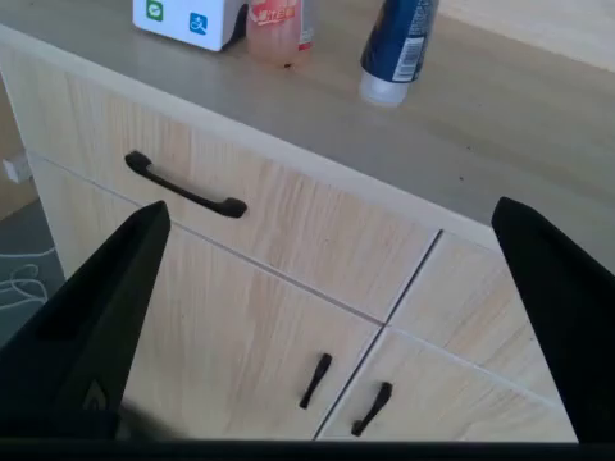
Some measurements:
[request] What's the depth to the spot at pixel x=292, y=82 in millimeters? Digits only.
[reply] 404
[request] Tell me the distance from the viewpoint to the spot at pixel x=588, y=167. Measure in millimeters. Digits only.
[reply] 415
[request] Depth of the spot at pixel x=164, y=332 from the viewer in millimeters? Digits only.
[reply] 587
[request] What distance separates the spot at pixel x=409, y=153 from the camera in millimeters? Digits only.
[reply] 352
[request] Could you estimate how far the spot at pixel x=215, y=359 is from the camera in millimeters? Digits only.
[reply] 572
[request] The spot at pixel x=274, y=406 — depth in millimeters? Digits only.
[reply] 604
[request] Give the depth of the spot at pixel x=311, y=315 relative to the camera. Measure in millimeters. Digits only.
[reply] 405
